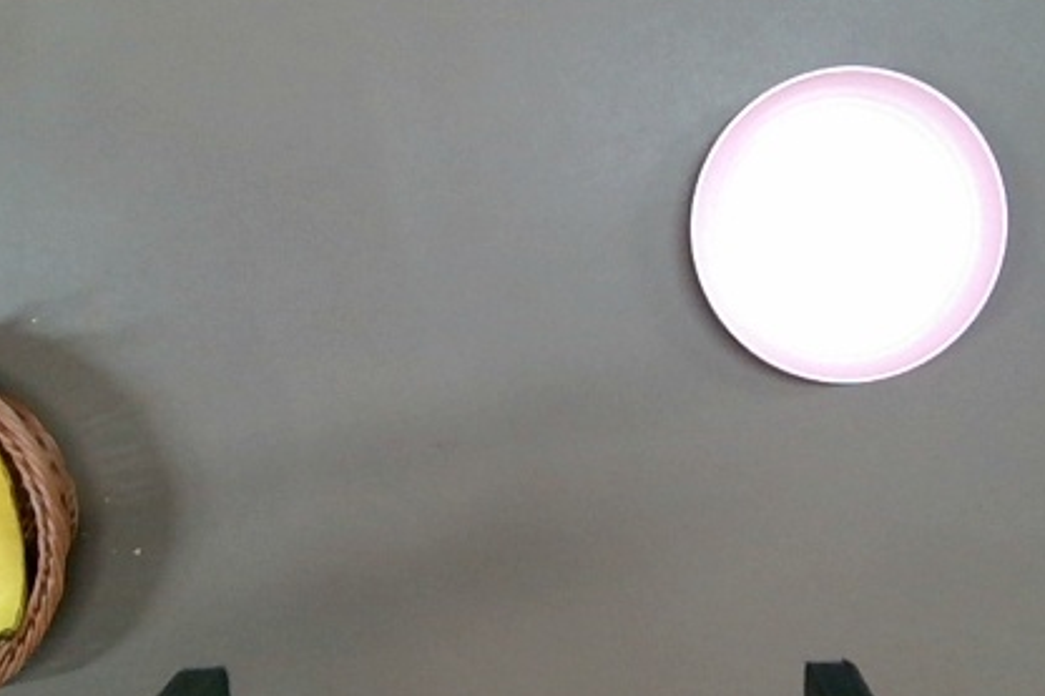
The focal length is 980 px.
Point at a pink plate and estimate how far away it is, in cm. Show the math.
Position in the image: (847, 217)
Edges: (692, 224), (1006, 224)
Apparent span = 1006 - 692 = 314 px
Actual span ~ 19.5 cm
Depth = focal length * actual span / apparent span = 980 * 19.5 / 314 = 60.9 cm
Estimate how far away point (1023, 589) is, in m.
0.641
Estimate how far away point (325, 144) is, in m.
0.631
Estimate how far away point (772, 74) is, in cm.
61.7
